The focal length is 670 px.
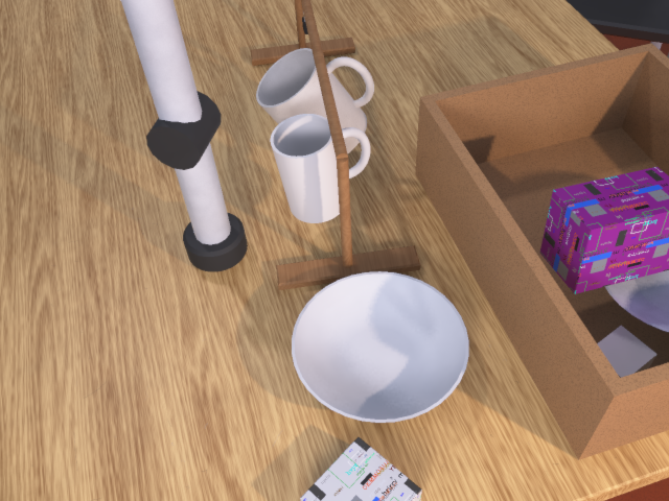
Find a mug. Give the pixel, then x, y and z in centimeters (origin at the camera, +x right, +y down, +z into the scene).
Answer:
(315,169), at (-2.0, -8.2, 68.2)

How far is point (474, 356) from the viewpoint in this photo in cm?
68.5

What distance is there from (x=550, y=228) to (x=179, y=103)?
14.52 inches

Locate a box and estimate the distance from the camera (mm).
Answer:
(618, 229), 597 mm

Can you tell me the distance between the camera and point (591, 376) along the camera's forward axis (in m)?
0.547

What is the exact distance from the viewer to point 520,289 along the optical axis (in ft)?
2.095

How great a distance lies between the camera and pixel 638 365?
61.5cm

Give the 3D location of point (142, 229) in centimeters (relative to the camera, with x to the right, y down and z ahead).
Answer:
(-23.4, -2.6, 82.1)

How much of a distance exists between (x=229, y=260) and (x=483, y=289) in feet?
0.930

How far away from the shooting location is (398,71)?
39.60 inches

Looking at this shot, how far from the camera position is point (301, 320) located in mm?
683

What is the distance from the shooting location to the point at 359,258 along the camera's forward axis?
76.0cm

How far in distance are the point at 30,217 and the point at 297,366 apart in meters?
0.426

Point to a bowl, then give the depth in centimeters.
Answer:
(379,347), 69.2 centimeters

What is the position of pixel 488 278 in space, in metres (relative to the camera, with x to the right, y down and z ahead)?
(0.162, 0.029, 0.709)

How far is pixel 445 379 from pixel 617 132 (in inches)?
17.99

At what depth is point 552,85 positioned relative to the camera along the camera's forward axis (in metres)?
0.801
